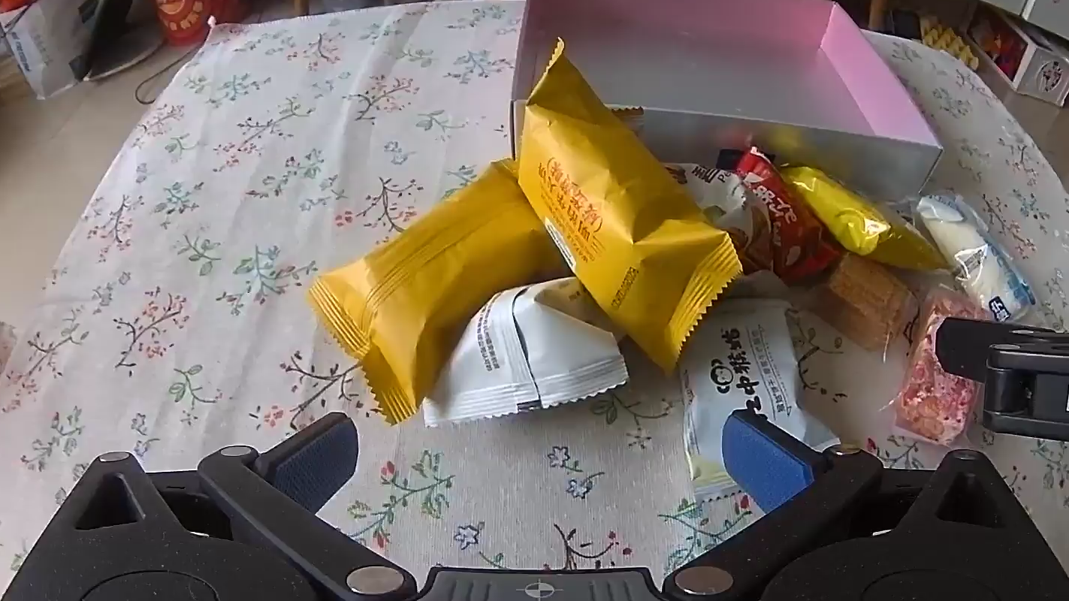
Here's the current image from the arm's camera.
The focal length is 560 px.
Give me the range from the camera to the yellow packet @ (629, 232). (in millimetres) About 174 millimetres from the camera.
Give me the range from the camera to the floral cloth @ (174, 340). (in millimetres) About 246 millimetres from the camera.
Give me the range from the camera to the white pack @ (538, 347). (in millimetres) About 190 millimetres from the camera.
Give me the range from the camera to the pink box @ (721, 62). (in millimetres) About 382 millimetres from the camera.
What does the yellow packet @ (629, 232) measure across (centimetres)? 4.8 centimetres
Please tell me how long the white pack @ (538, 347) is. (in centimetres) It measures roughly 6.3 centimetres.
